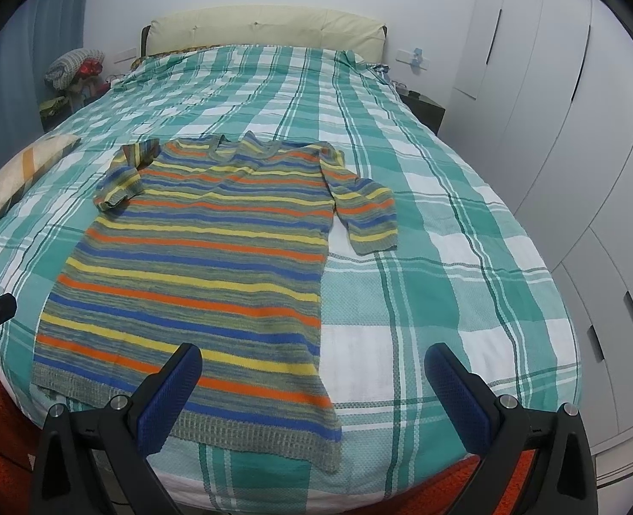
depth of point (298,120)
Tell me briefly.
Roughly 64.4 cm.
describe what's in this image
A striped short-sleeved knit top is laid out on a bed with a checked cover, with white wardrobes to the right and two dark gripper jaws in the foreground.
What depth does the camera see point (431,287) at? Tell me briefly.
Around 29.5 cm.
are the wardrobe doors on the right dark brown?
No, the wardrobe doors on the right are white.
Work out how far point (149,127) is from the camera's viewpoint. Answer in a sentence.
I'd say 55.0 cm.
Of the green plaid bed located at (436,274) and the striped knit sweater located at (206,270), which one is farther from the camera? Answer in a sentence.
The green plaid bed is further.
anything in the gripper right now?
No, the jaws are open and nothing is between them.
